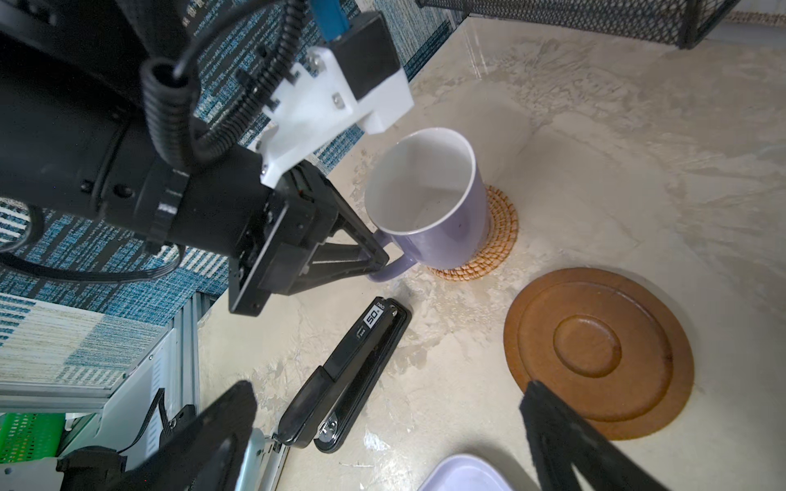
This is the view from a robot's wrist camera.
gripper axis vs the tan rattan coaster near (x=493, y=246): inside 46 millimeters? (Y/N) N
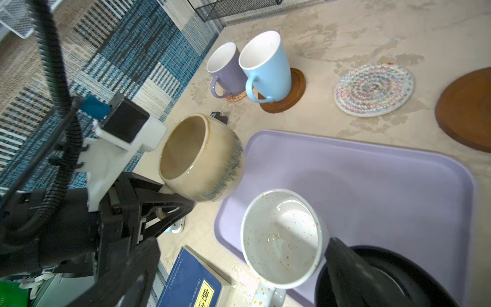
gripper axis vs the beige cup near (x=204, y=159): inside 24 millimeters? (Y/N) N
